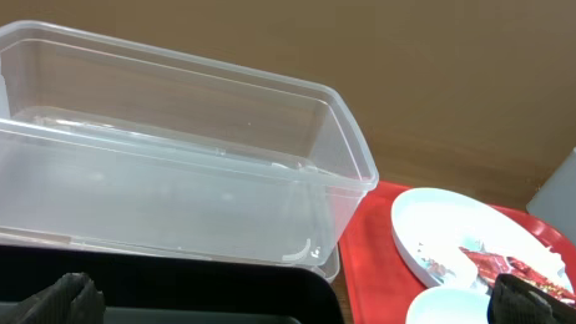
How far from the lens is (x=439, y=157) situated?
609mm

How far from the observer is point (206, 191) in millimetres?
281

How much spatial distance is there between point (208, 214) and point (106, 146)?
3.39 inches

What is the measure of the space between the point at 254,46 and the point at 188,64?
191mm

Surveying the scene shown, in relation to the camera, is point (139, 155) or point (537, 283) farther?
point (537, 283)

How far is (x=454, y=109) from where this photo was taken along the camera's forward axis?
64.6 cm

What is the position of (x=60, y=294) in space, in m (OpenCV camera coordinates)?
(-0.046, 0.027, 0.082)

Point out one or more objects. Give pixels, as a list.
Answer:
- clear tub [135,151]

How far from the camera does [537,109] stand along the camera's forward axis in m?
0.656

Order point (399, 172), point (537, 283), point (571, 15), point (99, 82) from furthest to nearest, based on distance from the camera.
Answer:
point (571, 15)
point (399, 172)
point (99, 82)
point (537, 283)

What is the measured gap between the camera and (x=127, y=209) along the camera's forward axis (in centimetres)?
28.8

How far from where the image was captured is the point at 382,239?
0.402 metres

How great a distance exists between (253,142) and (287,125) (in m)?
0.044

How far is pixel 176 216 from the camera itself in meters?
0.295

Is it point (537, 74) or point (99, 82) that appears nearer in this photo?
point (99, 82)

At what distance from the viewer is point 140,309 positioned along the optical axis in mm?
271

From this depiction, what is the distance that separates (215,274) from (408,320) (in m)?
0.130

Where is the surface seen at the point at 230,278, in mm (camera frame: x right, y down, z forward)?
(-39, 79, 277)
